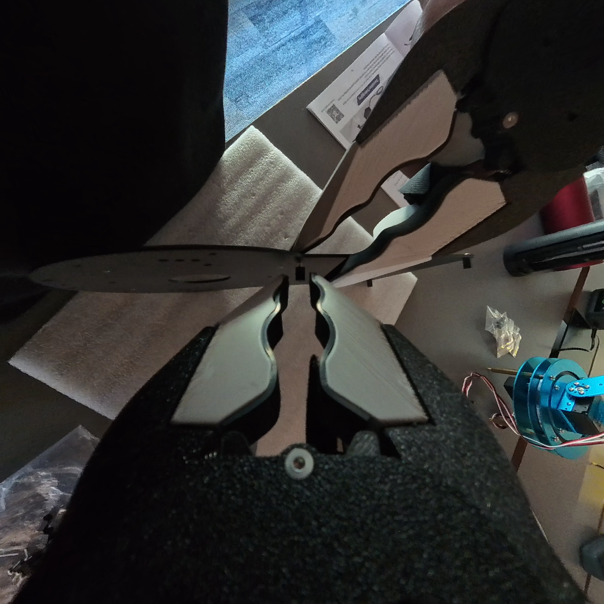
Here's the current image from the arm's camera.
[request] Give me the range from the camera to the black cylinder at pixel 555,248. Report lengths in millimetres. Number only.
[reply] 364
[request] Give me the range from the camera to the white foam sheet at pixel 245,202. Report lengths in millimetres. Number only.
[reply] 274
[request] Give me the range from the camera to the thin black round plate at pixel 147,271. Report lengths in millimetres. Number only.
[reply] 120
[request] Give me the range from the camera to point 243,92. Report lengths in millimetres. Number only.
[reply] 1454
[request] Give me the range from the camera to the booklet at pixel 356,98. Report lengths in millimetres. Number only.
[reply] 350
